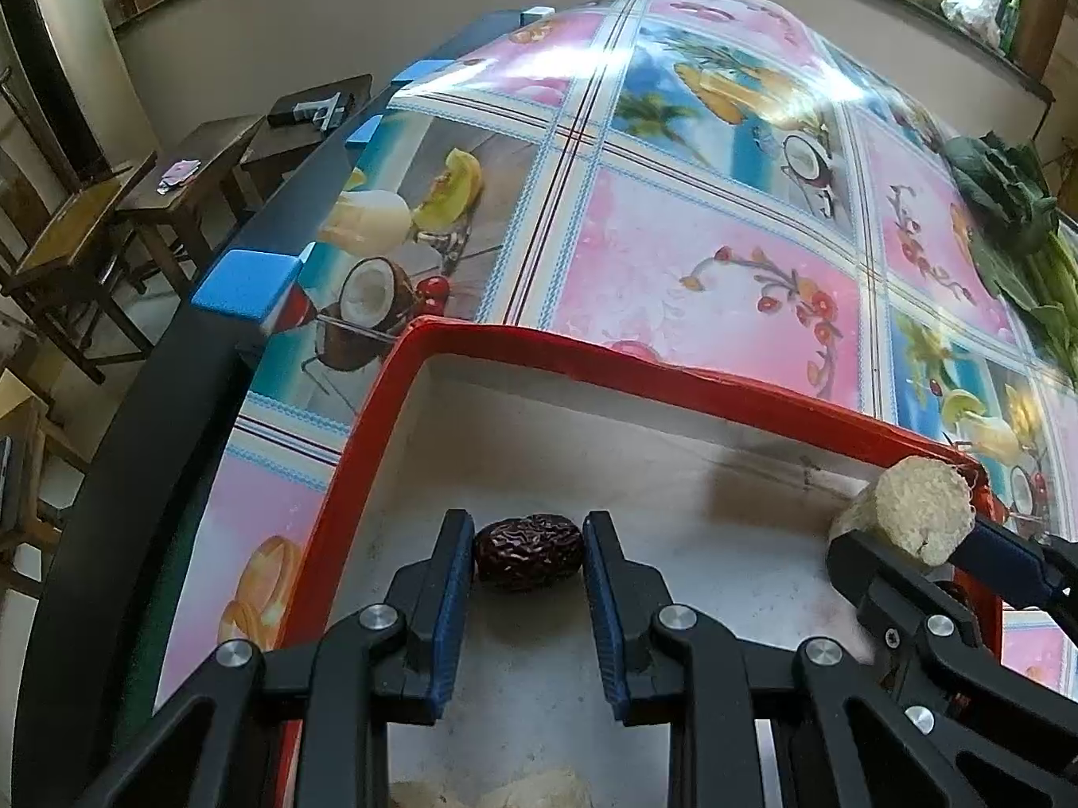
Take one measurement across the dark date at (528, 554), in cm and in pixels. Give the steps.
Actual size ~ 1.7 cm
Edges: (522, 517), (535, 589)
Size in the image = sqrt((535 - 522)**2 + (589 - 517)**2) = 73 px
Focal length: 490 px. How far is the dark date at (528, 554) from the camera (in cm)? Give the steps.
Distance = focal length * actual size / size in the image = 490 * 1.7 / 73 = 11.4 cm
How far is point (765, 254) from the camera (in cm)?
16.6
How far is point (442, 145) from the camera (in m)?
0.159
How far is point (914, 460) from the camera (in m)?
0.109
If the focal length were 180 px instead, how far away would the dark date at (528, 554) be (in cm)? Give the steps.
Distance = focal length * actual size / size in the image = 180 * 1.7 / 73 = 4.2 cm
